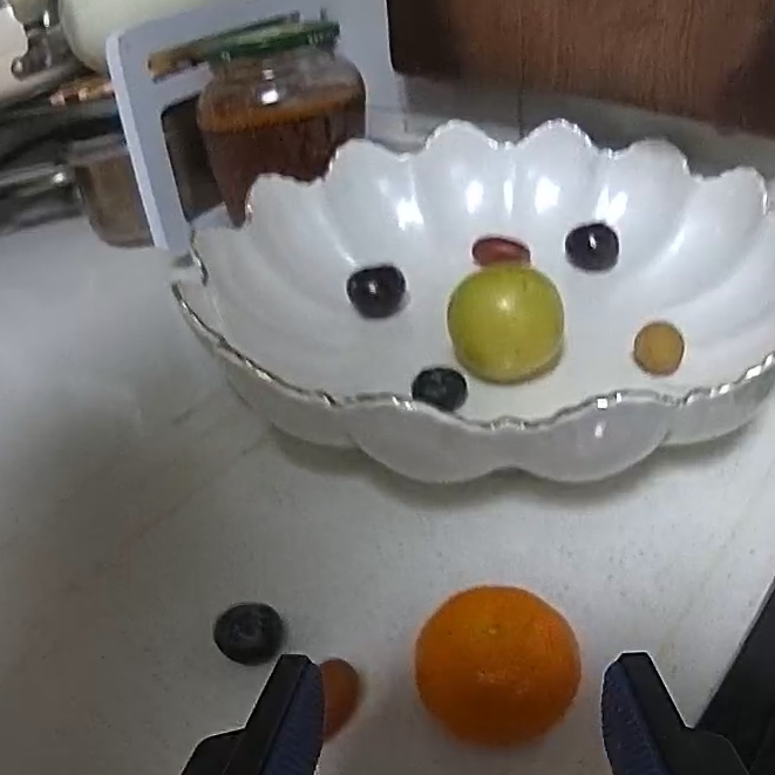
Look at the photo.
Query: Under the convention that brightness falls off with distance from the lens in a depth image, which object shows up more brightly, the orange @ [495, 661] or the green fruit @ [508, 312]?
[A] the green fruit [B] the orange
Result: B
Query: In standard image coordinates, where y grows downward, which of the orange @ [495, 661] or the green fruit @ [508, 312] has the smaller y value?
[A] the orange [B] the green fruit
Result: B
